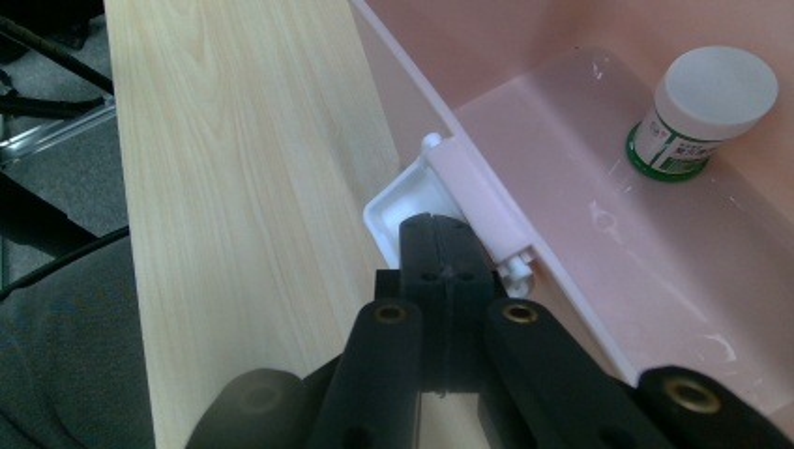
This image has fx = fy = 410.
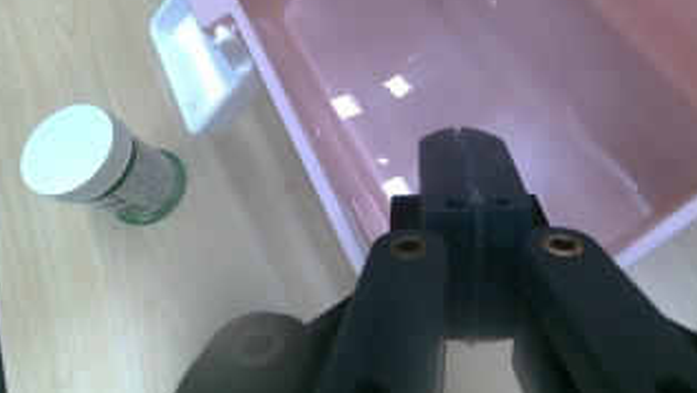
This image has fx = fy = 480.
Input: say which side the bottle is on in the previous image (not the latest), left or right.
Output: right
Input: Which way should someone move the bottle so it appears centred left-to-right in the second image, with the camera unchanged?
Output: right
